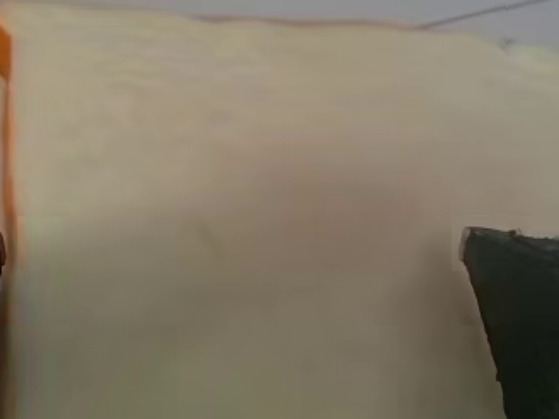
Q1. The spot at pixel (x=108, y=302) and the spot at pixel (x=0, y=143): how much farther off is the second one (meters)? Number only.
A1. 0.023

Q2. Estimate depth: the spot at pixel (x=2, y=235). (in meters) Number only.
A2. 0.106

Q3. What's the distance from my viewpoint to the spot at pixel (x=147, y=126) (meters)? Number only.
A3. 0.119

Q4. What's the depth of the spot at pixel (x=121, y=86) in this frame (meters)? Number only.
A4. 0.123

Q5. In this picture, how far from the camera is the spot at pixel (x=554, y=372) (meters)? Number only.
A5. 0.082

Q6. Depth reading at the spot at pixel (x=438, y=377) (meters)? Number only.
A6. 0.102

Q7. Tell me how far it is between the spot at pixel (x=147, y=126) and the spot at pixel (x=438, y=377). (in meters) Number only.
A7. 0.063

